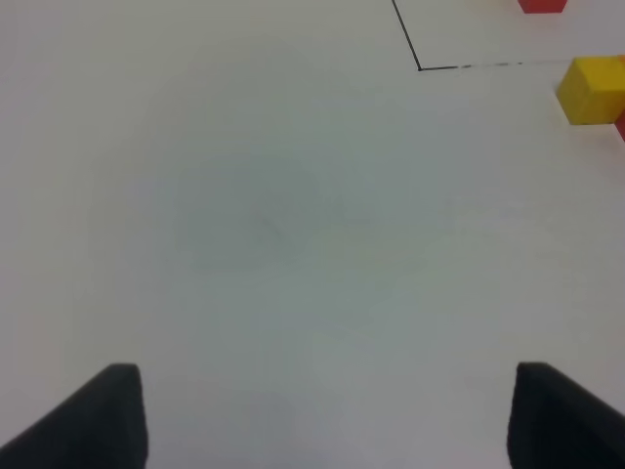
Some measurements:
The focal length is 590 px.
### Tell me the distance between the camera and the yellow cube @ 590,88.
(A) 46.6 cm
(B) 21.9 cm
A

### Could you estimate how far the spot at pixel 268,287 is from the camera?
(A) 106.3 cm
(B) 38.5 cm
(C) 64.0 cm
B

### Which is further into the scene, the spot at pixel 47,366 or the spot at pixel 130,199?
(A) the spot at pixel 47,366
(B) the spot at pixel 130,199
B

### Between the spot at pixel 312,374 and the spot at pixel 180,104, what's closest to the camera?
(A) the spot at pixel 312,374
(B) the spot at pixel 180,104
A

